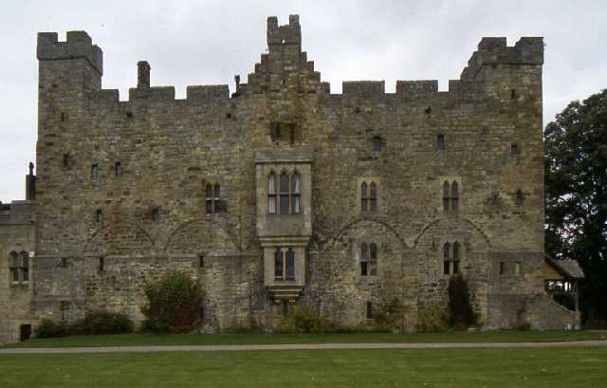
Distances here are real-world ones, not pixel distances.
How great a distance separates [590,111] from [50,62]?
29.6 metres

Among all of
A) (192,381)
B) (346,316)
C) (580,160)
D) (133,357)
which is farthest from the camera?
(580,160)

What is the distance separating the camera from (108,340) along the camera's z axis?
34469mm

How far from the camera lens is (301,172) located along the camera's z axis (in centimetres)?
3734

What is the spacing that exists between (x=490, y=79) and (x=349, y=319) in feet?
42.1

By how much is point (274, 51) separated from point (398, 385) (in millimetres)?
23028

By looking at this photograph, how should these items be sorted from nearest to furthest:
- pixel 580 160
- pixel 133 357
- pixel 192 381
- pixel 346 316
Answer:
1. pixel 192 381
2. pixel 133 357
3. pixel 346 316
4. pixel 580 160

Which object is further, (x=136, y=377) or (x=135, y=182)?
(x=135, y=182)

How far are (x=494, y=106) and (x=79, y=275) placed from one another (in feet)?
68.4

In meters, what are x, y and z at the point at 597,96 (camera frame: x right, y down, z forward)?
(16.84, -5.59, 47.16)

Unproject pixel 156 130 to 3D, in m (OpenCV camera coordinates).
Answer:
(-6.95, -2.99, 38.84)

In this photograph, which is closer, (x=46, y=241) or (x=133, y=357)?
(x=133, y=357)

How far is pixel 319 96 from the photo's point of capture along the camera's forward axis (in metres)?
38.3

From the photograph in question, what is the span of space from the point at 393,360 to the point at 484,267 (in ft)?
48.7

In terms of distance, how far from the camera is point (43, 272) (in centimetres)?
3869

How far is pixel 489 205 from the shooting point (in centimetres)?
3769

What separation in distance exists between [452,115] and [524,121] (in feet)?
10.7

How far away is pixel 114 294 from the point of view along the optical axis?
38312mm

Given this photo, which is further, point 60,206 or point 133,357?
point 60,206

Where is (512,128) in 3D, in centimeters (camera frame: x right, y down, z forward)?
(964, -302, 3800)

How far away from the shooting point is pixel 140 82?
3984 centimetres

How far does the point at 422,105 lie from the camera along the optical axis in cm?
3825

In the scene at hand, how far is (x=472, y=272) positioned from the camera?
3747cm
